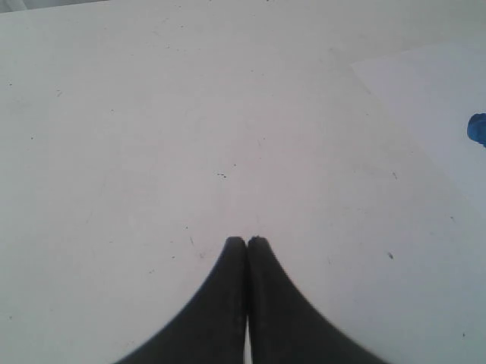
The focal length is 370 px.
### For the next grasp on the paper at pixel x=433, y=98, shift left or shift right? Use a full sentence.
In this image, the paper at pixel x=433, y=98 sits on the gripper's right.

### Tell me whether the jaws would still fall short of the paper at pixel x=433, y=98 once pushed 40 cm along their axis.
No.

